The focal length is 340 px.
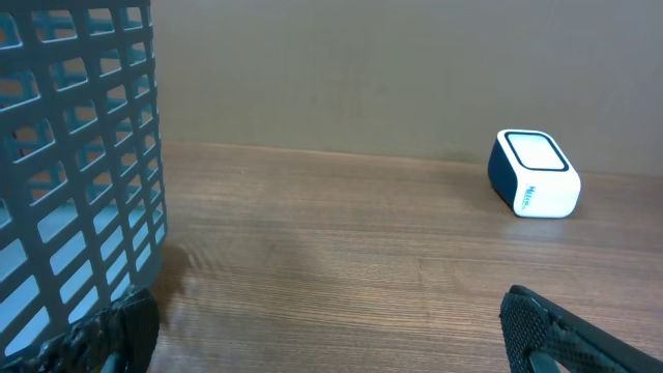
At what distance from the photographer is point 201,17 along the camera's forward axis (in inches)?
21.00

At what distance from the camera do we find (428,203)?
19.08 inches

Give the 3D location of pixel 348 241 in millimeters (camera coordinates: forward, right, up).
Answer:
(400, 19, -66)

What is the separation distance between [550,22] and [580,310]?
41.8 centimetres

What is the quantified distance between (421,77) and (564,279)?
0.36 meters

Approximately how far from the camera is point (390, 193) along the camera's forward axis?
1.662ft

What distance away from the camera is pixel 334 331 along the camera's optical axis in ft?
0.96

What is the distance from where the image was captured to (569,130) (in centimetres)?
58.1

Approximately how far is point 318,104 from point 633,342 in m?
0.50

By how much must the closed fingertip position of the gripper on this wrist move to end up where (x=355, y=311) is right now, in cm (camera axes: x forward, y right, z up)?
(21.6, 2.2, -8.2)

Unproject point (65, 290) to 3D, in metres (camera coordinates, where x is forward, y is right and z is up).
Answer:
(0.193, -0.155, -0.061)

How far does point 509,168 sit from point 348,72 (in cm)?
29.0

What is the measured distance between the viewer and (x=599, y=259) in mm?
393

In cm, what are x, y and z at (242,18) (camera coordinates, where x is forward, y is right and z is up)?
(53.0, -14.3, 26.7)

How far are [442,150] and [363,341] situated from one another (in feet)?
1.39

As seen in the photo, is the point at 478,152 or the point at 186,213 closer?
the point at 186,213

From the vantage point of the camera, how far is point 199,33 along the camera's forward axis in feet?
1.79

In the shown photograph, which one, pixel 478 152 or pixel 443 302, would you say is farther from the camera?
pixel 478 152

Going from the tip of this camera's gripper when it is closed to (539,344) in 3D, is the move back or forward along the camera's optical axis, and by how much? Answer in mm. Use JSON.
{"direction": "back", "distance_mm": 19}

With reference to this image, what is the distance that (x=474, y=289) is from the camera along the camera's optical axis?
1.123 feet

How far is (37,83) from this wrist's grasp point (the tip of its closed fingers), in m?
0.17

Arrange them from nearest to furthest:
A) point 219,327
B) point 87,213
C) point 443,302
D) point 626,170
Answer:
point 87,213 → point 219,327 → point 443,302 → point 626,170

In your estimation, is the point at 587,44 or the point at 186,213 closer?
the point at 186,213

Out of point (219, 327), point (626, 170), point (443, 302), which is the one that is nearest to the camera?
point (219, 327)

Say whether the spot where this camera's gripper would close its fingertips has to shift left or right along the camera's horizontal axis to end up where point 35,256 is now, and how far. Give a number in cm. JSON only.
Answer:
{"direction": "left", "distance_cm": 14.4}

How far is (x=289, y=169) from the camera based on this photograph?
0.56 meters

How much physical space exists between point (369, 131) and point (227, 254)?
347 mm
